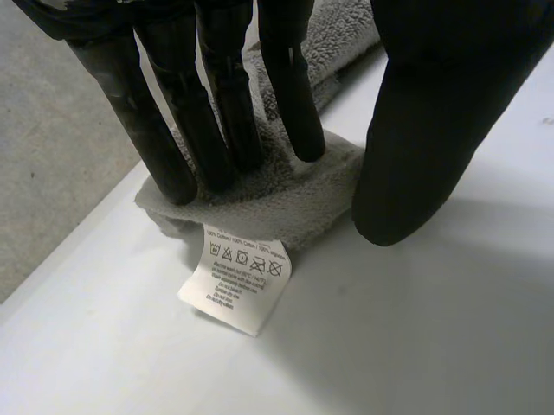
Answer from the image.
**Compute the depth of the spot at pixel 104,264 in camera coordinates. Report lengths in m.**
approximately 0.402m

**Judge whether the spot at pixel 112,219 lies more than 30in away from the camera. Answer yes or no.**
no

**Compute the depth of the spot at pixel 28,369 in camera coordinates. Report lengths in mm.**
approximately 339mm

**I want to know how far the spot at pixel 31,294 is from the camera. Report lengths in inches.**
approximately 18.1in

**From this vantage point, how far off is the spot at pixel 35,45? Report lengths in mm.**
approximately 505mm

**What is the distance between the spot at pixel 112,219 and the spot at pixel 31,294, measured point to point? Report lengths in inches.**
approximately 5.7in

